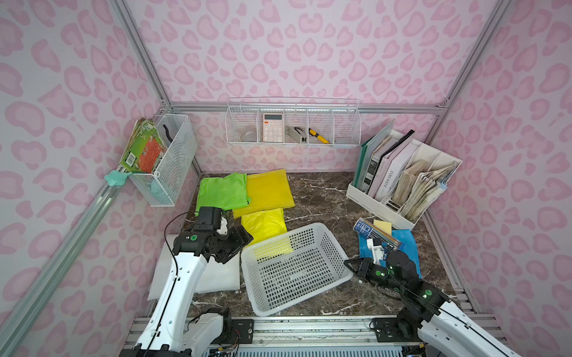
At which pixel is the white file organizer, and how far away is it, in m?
(393, 169), 0.907 m
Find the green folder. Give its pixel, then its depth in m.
(368, 146), 0.882 m
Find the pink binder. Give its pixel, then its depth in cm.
(393, 165), 90.3 cm
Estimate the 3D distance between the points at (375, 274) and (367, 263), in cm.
3.9
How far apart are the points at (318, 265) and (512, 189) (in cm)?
69.6
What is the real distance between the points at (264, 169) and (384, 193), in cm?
64.1
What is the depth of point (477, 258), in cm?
84.9
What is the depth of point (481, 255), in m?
0.83
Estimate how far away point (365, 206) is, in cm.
106.3
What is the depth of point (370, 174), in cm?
100.9
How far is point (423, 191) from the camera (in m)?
0.88
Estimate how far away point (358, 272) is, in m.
0.68
